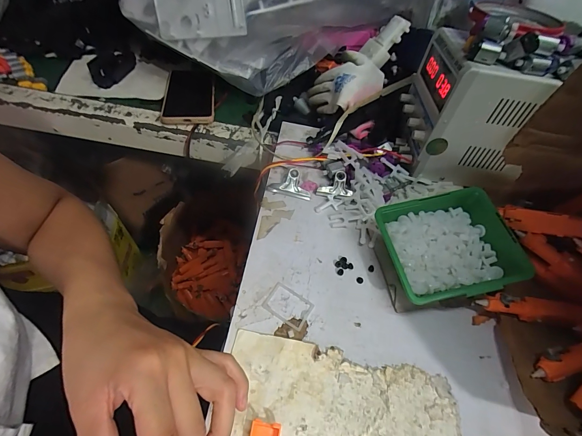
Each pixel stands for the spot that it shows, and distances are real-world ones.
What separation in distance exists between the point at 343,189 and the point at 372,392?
22.8cm

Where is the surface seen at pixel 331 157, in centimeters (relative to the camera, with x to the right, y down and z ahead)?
(5.2, -7.8, 40.7)

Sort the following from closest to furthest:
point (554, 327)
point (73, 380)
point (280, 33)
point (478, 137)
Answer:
point (73, 380)
point (554, 327)
point (478, 137)
point (280, 33)

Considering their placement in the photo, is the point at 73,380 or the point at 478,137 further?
the point at 478,137

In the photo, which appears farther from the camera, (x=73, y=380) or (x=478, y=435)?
(x=478, y=435)

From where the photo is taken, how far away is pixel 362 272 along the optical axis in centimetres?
34.7

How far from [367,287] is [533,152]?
223 millimetres

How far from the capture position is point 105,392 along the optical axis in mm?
178

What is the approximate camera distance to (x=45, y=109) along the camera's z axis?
0.465m

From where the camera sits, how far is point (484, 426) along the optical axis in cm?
27.5

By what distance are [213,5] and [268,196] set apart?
0.910 ft

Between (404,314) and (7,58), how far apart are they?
72.6cm

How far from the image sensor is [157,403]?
17.0 cm

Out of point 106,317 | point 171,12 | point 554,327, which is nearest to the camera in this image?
point 106,317

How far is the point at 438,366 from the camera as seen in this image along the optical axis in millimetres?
299

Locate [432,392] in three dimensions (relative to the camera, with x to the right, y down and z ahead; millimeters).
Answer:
(130, 160, 286)

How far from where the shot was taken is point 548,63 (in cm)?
30.6

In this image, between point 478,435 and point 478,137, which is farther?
point 478,137

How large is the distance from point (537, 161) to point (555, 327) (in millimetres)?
171

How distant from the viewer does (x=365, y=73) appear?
1.460 ft

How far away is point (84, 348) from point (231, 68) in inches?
16.43

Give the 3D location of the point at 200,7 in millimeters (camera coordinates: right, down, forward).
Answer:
(-124, -289, 428)

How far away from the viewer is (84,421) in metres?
0.174
